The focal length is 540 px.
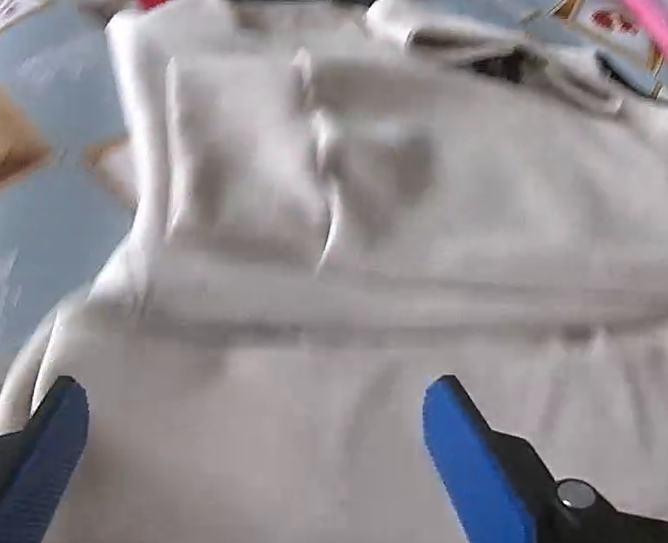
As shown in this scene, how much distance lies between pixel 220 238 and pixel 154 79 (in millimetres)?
104

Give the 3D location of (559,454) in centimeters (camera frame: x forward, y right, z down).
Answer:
(19.3, 9.3, 7.3)

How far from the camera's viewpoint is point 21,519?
0.069m

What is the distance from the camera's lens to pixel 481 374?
0.668 feet

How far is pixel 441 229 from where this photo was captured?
244 mm

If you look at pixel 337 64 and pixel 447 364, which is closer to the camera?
pixel 447 364

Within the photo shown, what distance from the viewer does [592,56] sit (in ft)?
1.212

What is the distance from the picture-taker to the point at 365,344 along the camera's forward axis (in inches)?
7.78

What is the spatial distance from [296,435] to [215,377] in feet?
0.110

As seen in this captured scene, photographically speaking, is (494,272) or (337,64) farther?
(337,64)

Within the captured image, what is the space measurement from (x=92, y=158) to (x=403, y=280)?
15.2 centimetres

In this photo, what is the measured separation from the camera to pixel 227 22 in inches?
11.19

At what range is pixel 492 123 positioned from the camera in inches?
12.01

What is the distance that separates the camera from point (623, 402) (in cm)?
21.6

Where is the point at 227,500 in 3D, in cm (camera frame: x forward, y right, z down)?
(15.2, -3.1, 7.1)

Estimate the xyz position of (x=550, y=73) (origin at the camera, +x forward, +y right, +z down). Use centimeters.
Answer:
(34.2, 15.9, -13.7)

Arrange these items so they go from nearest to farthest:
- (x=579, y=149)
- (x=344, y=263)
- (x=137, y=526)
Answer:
1. (x=137, y=526)
2. (x=344, y=263)
3. (x=579, y=149)

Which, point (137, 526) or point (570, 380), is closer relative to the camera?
point (137, 526)

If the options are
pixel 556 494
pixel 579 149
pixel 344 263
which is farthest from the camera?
pixel 579 149

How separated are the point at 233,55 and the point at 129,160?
3.14 inches

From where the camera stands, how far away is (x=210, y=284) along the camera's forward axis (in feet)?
0.622

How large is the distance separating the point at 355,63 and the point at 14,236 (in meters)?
0.194

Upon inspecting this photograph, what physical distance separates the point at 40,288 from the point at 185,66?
0.131 meters
